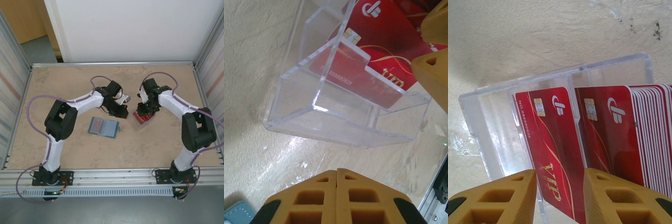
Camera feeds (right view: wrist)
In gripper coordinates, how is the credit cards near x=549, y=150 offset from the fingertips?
Left by 7 mm, up by 0 mm, forward by 22 mm
